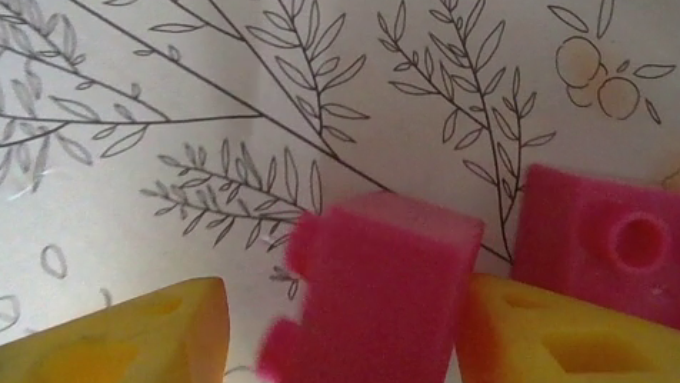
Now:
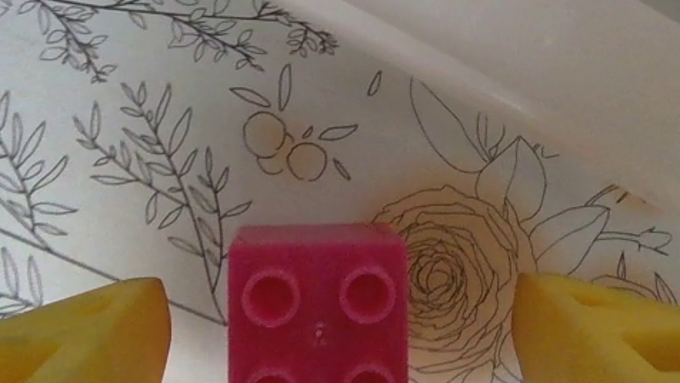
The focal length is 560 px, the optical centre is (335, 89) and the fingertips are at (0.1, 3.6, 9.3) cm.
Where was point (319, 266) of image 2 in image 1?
out of view
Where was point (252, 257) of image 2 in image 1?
[623, 197]
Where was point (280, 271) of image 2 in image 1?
[652, 217]
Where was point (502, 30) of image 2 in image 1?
out of view
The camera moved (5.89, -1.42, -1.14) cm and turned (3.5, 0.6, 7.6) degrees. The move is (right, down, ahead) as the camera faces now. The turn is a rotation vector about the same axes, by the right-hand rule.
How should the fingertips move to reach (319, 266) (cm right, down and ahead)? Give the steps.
Same point in image 1: out of view, so can't triangulate
Depth ≈ 9.5 cm
Right of the camera = (x - centre x) × depth / focal length = (319 - 335) × 9.5 / 560 = -0.3 cm
Down from the camera = (y - centre y) × depth / focal length = (266 - 89) × 9.5 / 560 = 3.0 cm
From the fingertips = (right, down, depth) - fingertips = (-0.3, 3.0, 9.5) - (0.1, 3.6, 9.3) = (-0.4, -0.6, 0.2) cm
Would the fingertips close on that exact spot? yes
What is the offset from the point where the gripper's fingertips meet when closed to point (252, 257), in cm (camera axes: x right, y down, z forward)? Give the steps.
Same point in image 1: (623, 197)
Lens distortion: small
Without the rotation = (623, 197) rotated by (-3.5, -0.6, -7.6) degrees = (633, 193)
Disparity in x = 633 - 252 = 381 px
Pixels from centre = 633 - 335 = 298 px
Depth = (focal length × move right - pixels from centre × move ahead) / disparity = (560 × 5.89 - 298 × (-1.14)) / 381 = (3298.4 - (-339.72)) / 381 = 3638.12 / 381 = 9.5 cm
Right of the camera = (x - centre x) × depth / focal length = (252 - 335) × 9.5 / 560 = -1.4 cm
Down from the camera = (y - centre y) × depth / focal length = (257 - 89) × 9.5 / 560 = 2.9 cm
From the fingertips = (right, down, depth) - fingertips = (-1.4, 2.9, 9.5) - (0.1, 3.6, 9.3) = (-1.5, -0.7, 0.2) cm
Would the fingertips close on that exact spot? maybe
